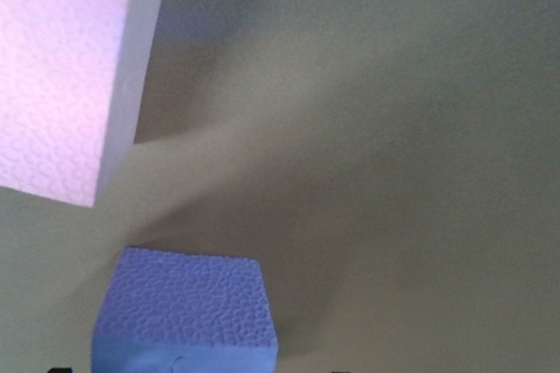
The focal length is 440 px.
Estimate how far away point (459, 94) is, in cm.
16.6
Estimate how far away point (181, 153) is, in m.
0.17
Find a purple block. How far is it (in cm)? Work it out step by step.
Pixel: (182, 372)
Edge pixels: (91, 355), (276, 364)
Size in pixels = sqrt((276 - 91)^2 + (364 - 355)^2) = 185 px
Actual size: about 6.0 cm
Depth = focal length * actual size / size in pixels = 440 * 6.0 / 185 = 14.3 cm
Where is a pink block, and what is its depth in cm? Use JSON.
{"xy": [1, 69], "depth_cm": 9.6}
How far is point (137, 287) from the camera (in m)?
0.16
